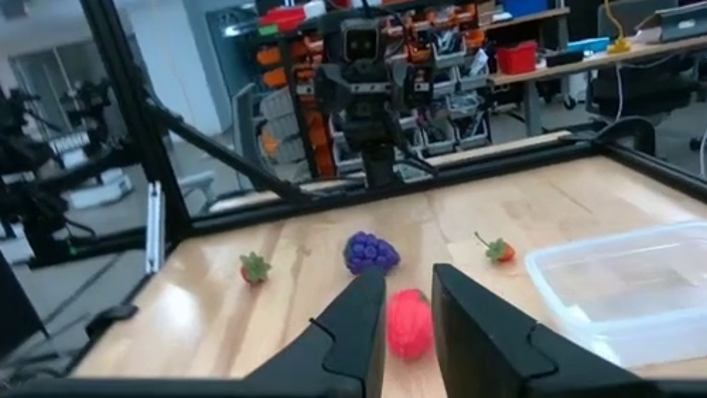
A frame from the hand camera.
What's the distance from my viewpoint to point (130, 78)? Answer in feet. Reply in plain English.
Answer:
Close to 2.3 feet.
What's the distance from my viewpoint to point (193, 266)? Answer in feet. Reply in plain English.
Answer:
Close to 2.2 feet.
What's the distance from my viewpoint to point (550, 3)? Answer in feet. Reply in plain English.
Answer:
Close to 15.6 feet.
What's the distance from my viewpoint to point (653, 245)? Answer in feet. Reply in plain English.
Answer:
Close to 1.3 feet.
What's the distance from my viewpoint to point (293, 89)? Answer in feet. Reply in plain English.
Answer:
Close to 9.2 feet.
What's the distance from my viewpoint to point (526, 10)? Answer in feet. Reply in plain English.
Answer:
Close to 15.4 feet.
